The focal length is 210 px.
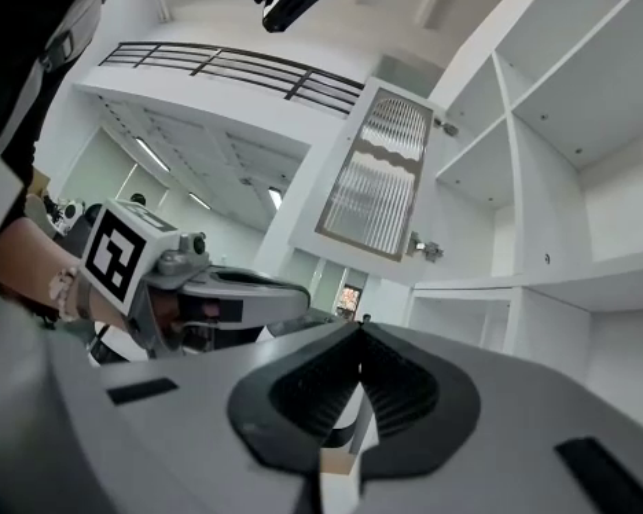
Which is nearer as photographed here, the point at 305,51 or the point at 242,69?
the point at 242,69

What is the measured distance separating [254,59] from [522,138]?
329.5cm

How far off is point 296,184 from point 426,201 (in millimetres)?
1360

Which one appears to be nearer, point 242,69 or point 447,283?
point 447,283

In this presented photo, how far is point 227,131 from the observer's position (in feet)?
7.81

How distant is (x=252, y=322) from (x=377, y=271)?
0.33m

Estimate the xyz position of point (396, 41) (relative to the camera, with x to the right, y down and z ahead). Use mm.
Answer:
(1009, -3381, 2076)

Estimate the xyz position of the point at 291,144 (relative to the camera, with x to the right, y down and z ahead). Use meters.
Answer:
(-0.323, -1.070, 1.859)

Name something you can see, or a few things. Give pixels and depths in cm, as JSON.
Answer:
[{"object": "door", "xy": [371, 176], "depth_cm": 48.6}]

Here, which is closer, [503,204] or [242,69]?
[503,204]

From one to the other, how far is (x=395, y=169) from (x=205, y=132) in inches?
116.92

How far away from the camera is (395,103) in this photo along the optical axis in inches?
20.71

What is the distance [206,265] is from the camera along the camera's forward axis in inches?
8.52

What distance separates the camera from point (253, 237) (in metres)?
6.15

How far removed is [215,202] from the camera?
555.2cm

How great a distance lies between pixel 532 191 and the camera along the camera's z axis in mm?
190

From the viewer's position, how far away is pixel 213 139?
2361 mm

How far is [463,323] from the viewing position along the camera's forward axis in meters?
0.43
